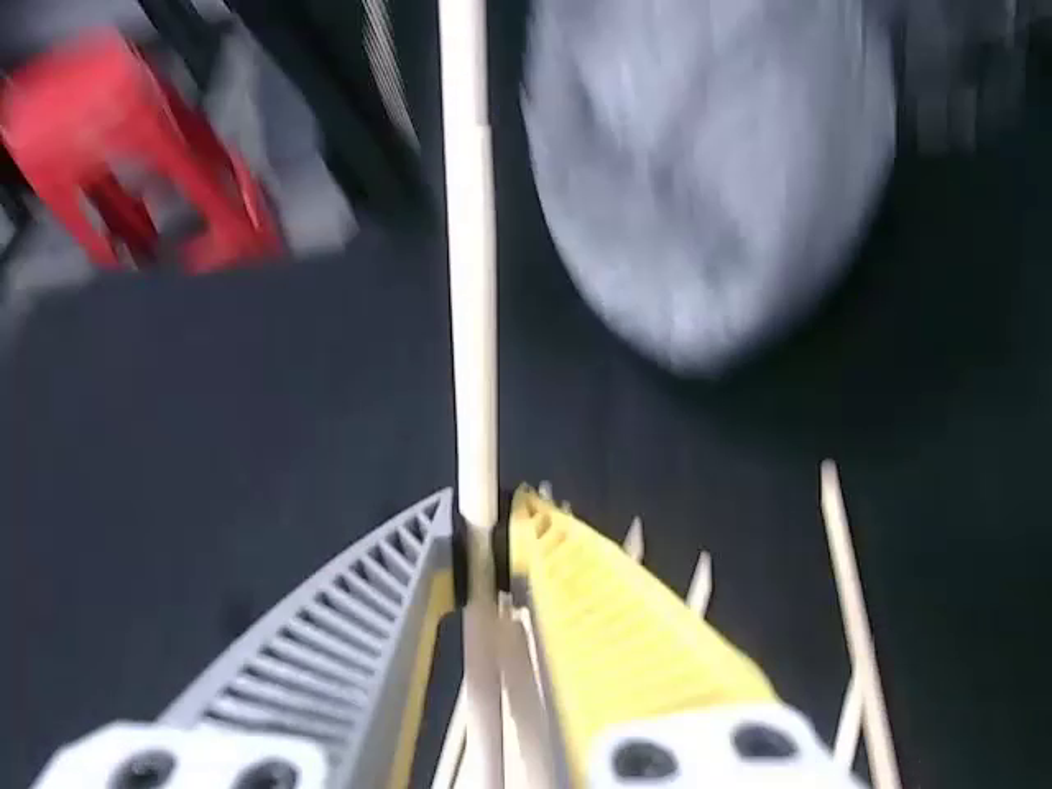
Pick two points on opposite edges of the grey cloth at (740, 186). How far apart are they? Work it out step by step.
Real size ≈ 14.0 cm
Opposite edges: (536, 186), (883, 186)
Size in the image = 883 − 536 = 347 px
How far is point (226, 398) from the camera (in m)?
0.413
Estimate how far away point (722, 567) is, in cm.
28.7
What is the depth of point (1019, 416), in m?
0.285
